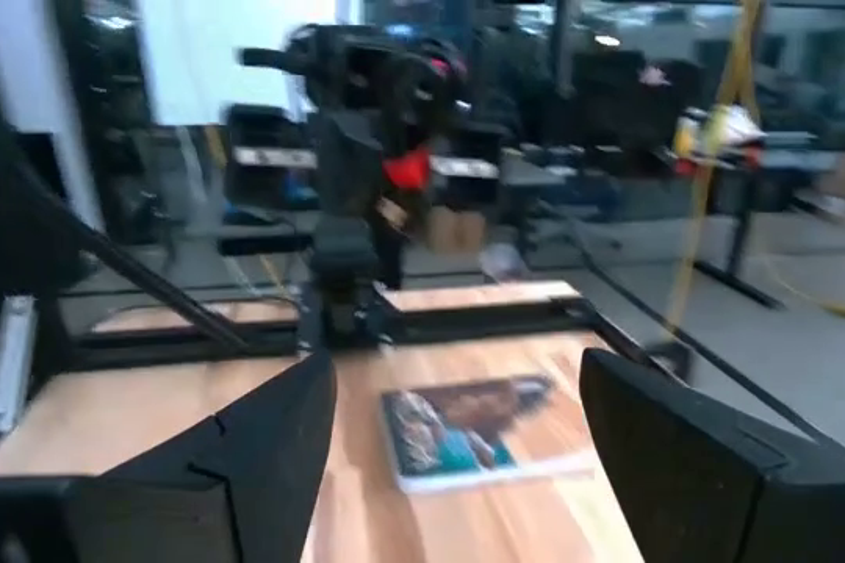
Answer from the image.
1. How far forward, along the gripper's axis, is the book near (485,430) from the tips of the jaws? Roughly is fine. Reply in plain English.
To be level with the book near (485,430), the gripper must still advance 13 inches.
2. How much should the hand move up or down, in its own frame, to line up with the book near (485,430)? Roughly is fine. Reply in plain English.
The TCP, moving up or down in the gripper's frame to center on the book near (485,430), needs to go 11 inches down.
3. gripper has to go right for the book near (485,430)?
Yes
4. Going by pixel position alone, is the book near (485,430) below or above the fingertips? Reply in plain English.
The book near (485,430) appears below the fingertips in the frame.
